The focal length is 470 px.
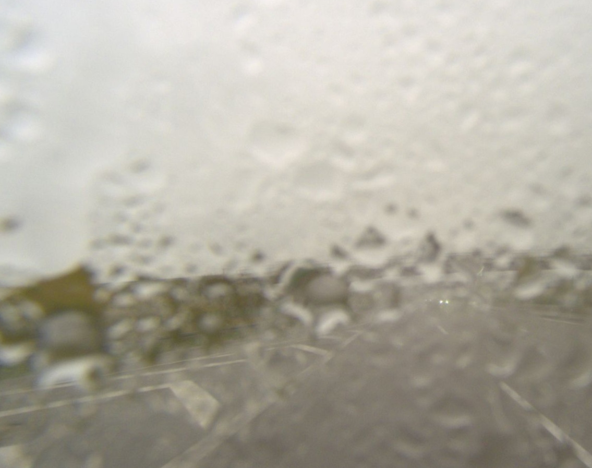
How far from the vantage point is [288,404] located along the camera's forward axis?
306 inches

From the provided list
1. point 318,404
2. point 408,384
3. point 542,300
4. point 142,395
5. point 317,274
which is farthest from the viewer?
point 317,274

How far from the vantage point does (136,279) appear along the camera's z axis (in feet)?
273

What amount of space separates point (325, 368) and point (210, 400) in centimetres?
381

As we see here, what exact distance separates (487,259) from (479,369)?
60.9 metres

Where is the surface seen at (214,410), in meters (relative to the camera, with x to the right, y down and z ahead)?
(-1.26, 2.86, 7.86)

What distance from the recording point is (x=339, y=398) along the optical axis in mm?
7989

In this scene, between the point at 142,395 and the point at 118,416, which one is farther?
the point at 142,395

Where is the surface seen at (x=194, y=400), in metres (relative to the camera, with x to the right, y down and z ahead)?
(-1.76, 3.02, 8.92)

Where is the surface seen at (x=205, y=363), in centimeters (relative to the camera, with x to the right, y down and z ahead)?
(-258, 392, 1493)

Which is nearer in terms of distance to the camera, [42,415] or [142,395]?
[42,415]

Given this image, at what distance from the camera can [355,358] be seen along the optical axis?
1284cm

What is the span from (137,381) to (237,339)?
17802 millimetres

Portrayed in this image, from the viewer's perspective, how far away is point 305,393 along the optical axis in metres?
8.62

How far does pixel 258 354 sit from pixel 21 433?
9715mm

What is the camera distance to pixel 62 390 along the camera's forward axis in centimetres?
1156

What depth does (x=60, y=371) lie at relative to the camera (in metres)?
19.6

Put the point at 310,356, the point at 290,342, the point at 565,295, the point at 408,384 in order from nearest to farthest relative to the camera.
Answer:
the point at 408,384 < the point at 310,356 < the point at 290,342 < the point at 565,295

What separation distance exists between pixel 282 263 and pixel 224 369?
6017 centimetres

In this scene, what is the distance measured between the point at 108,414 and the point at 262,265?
65947mm

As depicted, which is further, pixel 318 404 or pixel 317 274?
pixel 317 274

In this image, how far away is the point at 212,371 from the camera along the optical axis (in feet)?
42.3

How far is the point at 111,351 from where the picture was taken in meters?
21.2
